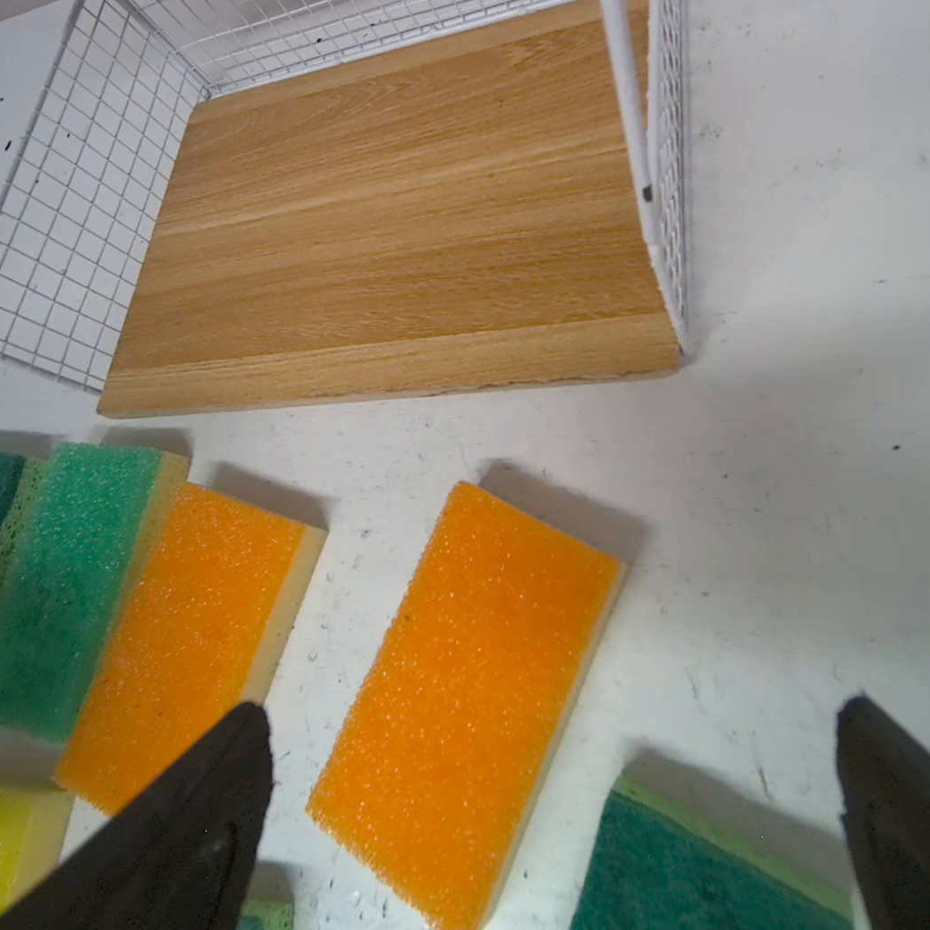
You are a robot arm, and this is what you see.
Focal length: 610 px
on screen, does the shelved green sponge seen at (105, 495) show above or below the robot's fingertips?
above
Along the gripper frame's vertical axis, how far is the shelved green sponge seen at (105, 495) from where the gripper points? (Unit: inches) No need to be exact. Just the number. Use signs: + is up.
-3
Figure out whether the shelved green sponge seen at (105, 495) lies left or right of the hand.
left
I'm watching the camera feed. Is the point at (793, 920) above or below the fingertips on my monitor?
below
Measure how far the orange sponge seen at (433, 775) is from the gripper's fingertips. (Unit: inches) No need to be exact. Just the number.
5
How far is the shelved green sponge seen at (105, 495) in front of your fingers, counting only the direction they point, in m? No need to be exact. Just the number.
0.17
